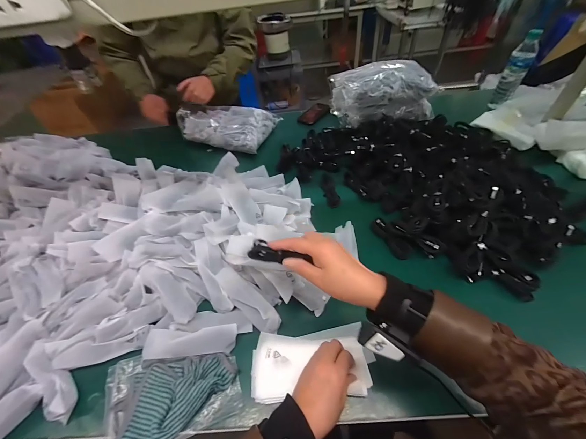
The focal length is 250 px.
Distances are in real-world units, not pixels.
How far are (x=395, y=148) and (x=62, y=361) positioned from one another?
0.851 m

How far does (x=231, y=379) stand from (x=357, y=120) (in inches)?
31.78

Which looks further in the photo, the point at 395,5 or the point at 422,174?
the point at 395,5

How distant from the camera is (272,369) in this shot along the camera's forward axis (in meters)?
0.412

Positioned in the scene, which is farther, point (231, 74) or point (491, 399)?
point (231, 74)

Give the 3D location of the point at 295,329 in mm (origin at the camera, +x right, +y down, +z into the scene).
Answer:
(6, 232, 527)

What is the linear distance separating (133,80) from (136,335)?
88.5 centimetres

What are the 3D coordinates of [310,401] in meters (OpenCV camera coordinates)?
(0.023, 0.233, 0.320)

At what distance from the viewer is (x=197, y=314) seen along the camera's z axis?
0.481m

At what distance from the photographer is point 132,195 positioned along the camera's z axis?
0.562 metres

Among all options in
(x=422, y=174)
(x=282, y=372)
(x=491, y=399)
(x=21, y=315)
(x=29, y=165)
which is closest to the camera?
(x=491, y=399)

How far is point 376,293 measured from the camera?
0.932ft

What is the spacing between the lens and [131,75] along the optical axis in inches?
34.95

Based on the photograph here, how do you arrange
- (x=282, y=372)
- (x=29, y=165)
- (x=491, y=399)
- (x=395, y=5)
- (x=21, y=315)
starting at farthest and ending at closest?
(x=395, y=5) > (x=29, y=165) > (x=21, y=315) > (x=282, y=372) > (x=491, y=399)

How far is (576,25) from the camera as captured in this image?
5.576ft

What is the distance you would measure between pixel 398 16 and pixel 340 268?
231.3cm

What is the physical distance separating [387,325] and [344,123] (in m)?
0.736

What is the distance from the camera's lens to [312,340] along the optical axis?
0.430 m

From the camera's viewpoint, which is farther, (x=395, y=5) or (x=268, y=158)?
(x=395, y=5)

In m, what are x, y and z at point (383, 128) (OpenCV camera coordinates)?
(0.272, -0.272, 0.746)

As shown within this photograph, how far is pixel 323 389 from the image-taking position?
32.8 cm

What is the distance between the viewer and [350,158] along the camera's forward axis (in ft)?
2.426

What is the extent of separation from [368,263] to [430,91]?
22.50 inches
